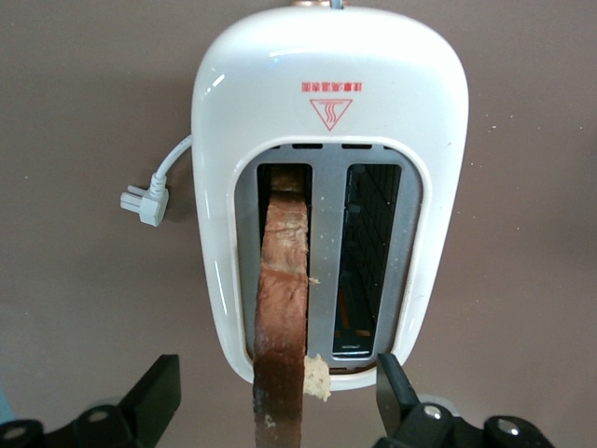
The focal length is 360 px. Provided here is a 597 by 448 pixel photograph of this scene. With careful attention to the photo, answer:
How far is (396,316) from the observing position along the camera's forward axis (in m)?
0.21

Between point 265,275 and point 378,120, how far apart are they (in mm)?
78

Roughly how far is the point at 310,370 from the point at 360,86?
124 millimetres

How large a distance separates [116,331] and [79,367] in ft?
0.28

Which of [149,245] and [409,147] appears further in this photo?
[149,245]

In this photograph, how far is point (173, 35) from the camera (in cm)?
27.1

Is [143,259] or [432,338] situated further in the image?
[432,338]

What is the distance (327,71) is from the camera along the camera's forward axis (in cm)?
13.9

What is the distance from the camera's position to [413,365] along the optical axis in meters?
0.47

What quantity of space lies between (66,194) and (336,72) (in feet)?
0.99

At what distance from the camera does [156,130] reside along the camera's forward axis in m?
0.31

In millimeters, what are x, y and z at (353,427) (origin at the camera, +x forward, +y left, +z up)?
(532, -76, -296)

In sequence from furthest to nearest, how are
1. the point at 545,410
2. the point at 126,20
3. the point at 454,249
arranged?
the point at 545,410, the point at 454,249, the point at 126,20

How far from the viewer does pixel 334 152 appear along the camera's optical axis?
0.523ft

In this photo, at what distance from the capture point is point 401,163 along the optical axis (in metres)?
0.16

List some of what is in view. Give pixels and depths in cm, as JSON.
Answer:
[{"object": "toast slice", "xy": [284, 281], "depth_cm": 13.4}, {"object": "white toaster", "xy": [326, 57], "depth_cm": 13.7}]

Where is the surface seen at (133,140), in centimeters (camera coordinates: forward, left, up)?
(30.9, 14.4, 7.5)

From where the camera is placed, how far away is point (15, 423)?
0.330 feet
